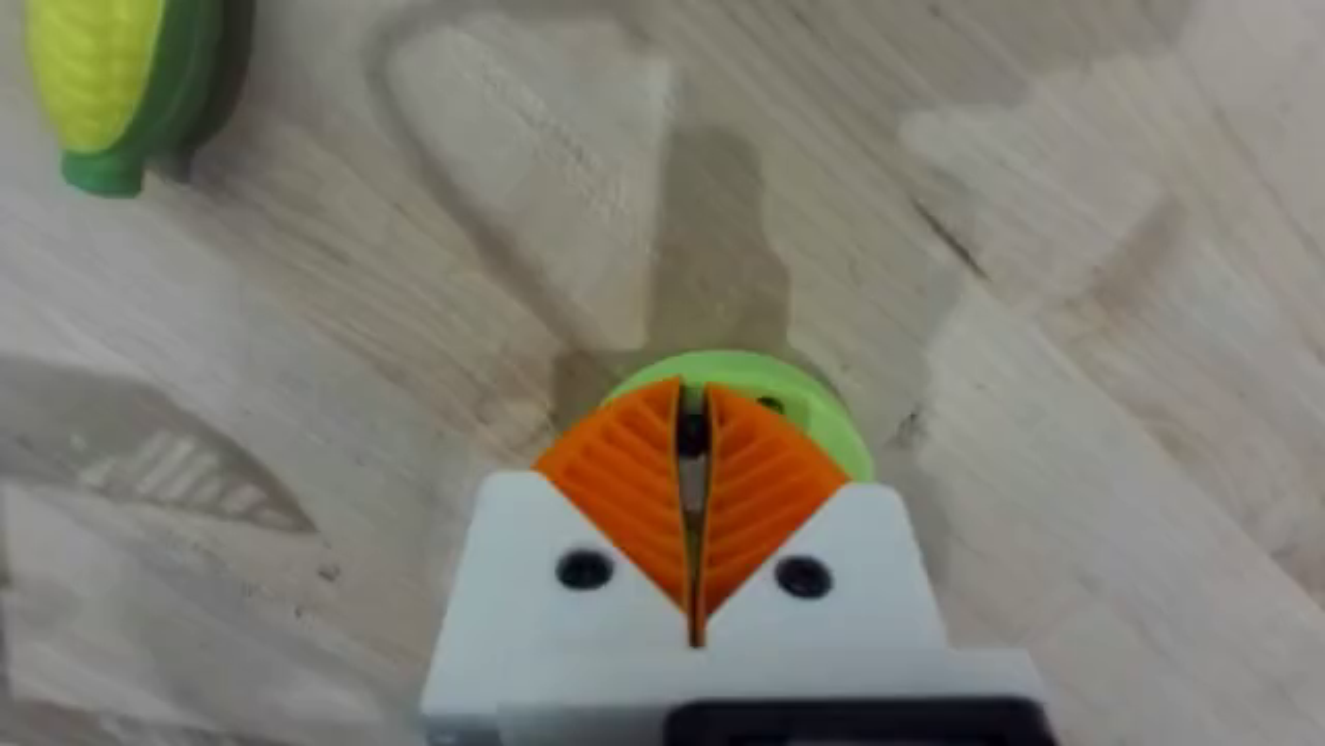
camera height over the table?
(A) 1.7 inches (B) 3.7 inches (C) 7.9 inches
(C)
